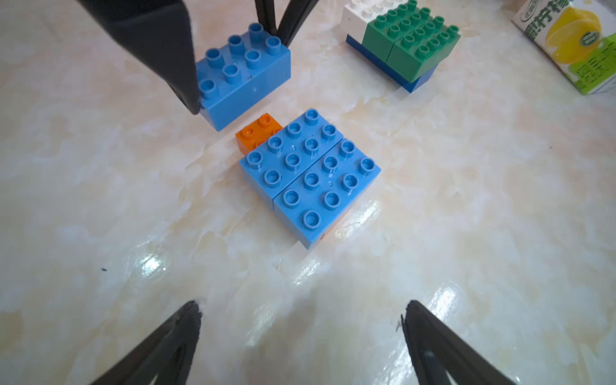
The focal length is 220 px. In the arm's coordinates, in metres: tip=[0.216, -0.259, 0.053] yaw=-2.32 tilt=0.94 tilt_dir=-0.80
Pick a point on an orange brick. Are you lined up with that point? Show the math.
Orange brick: at (264, 127)
Spot straight below the gripper: (300, 309)
Error right in the image ~ -0.027 m
Error up in the image ~ 0.102 m
Image right, in the arm's axes = (cos(yaw), sin(yaw)) = (cos(-2.32), sin(-2.32)) = (-0.681, -0.732)
Image up, in the arm's axes = (-sin(yaw), cos(yaw)) = (0.732, -0.681)
Move = error right * image right + error up * image up = -0.027 * (-0.681, -0.732) + 0.102 * (0.732, -0.681) = (0.093, -0.050) m
Goal = tip + move = (0.216, -0.259) + (0.093, -0.050) = (0.309, -0.309) m
Length of the move = sqrt(0.093**2 + (-0.050)**2) = 0.106 m
Lined up (within 0.02 m)? 0.106 >= 0.02, so no
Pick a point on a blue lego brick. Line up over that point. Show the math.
Blue lego brick: at (244, 70)
Spot straight below the gripper: (300, 309)
Error right in the image ~ -0.037 m
Error up in the image ~ 0.119 m
Image right, in the arm's axes = (cos(yaw), sin(yaw)) = (cos(-2.32), sin(-2.32)) = (-0.681, -0.732)
Image up, in the arm's axes = (-sin(yaw), cos(yaw)) = (0.732, -0.681)
Move = error right * image right + error up * image up = -0.037 * (-0.681, -0.732) + 0.119 * (0.732, -0.681) = (0.112, -0.054) m
Goal = tip + move = (0.216, -0.259) + (0.112, -0.054) = (0.328, -0.313) m
Length of the move = sqrt(0.112**2 + (-0.054)**2) = 0.124 m
Lined up already (within 0.02 m)? 0.124 >= 0.02, so no
